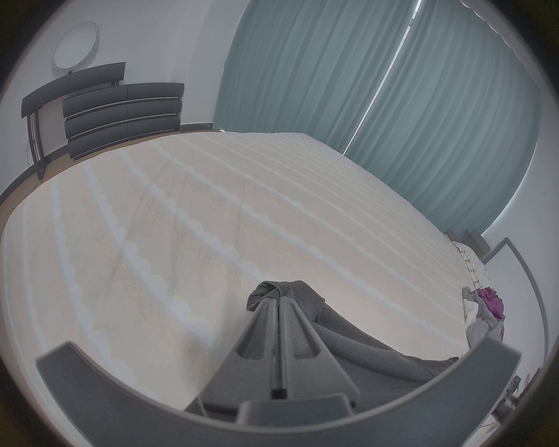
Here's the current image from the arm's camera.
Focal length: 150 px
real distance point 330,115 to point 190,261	149 centimetres
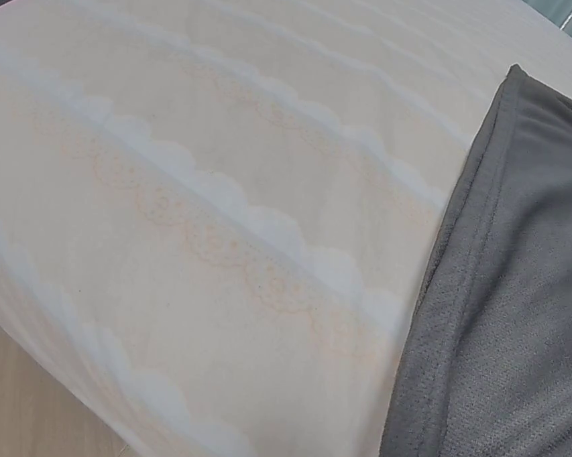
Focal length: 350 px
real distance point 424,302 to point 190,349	9 centimetres
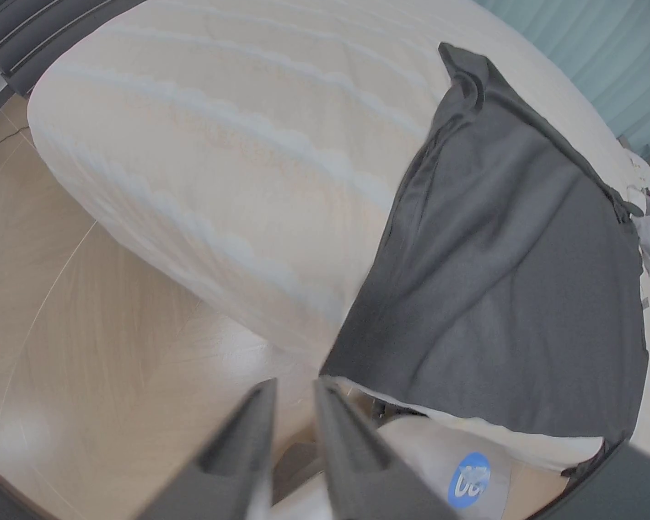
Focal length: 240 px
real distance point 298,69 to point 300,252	15 centimetres
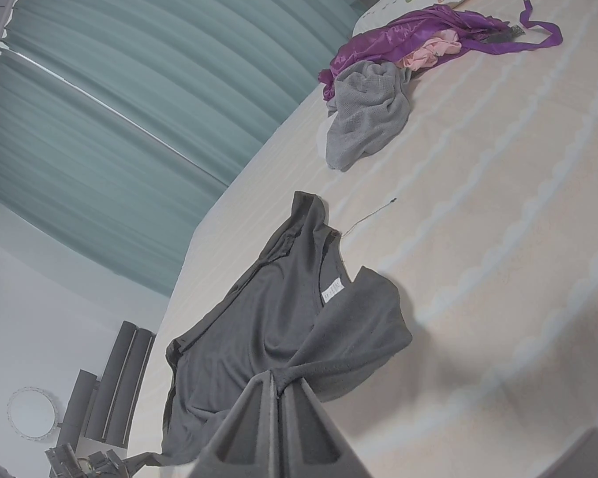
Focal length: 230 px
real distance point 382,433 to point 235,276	46 centimetres
